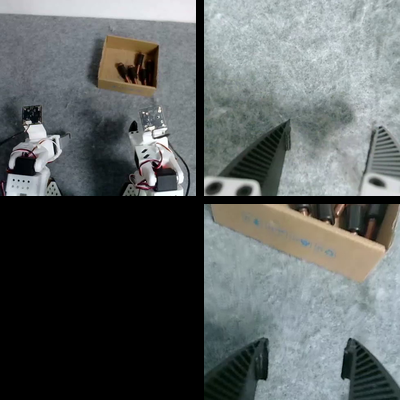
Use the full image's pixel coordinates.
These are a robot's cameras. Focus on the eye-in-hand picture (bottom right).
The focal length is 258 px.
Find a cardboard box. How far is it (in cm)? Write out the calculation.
Position in the image: (287, 230)
Endpoints: (214, 220), (396, 220)
Span in pixels = 396 - 214 = 182 px
Actual span ≈ 16.3 cm
Depth = focal length * actual span / span in pixels = 258 * 16.3 / 182 = 23.1 cm
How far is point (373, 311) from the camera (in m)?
0.23
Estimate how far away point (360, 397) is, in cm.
9.0
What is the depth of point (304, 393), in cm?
19.1
